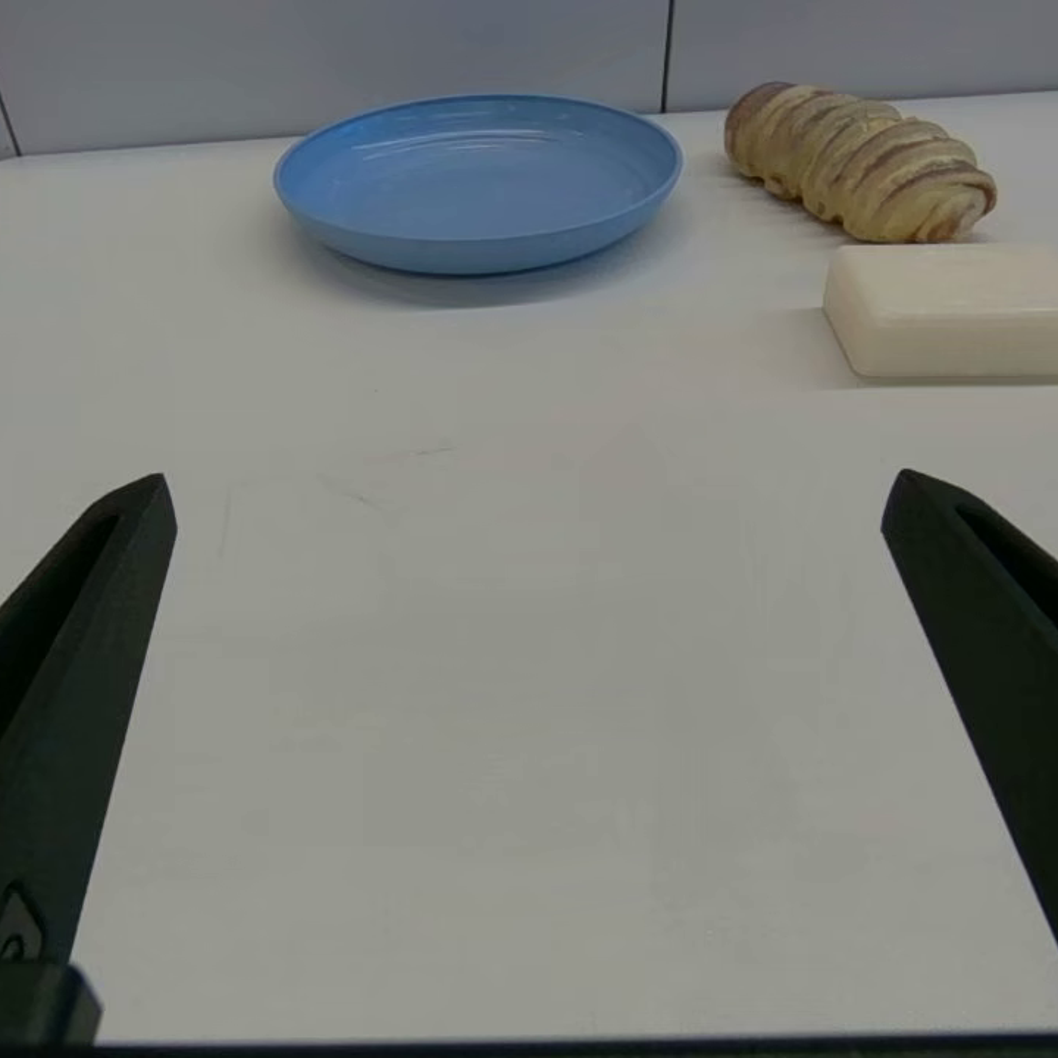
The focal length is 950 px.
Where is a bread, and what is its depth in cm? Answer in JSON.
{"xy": [851, 159], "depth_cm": 43.0}
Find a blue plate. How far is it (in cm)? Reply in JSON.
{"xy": [466, 185], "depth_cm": 50.6}
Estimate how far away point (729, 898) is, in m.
0.20
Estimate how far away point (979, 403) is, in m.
0.34
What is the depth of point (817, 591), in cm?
27.2
